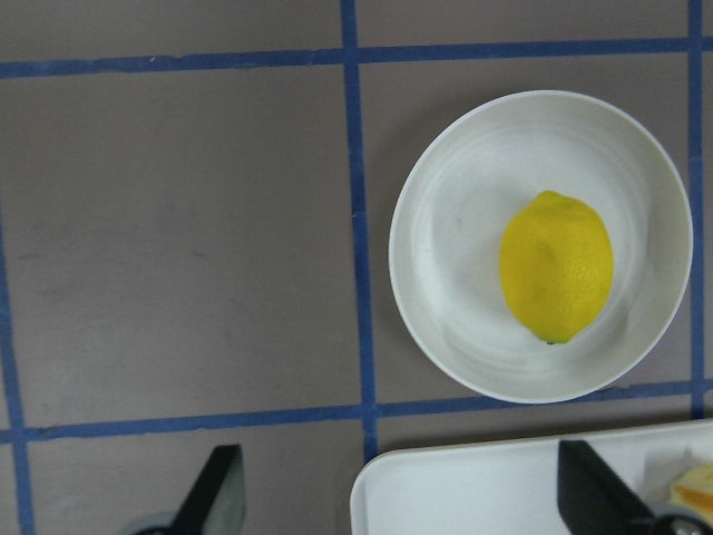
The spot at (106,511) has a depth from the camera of 358 mm.
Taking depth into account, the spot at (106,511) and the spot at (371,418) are 195 mm apart.
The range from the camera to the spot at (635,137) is 330 mm.
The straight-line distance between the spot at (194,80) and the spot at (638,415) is 384 mm.
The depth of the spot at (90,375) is 349 mm.
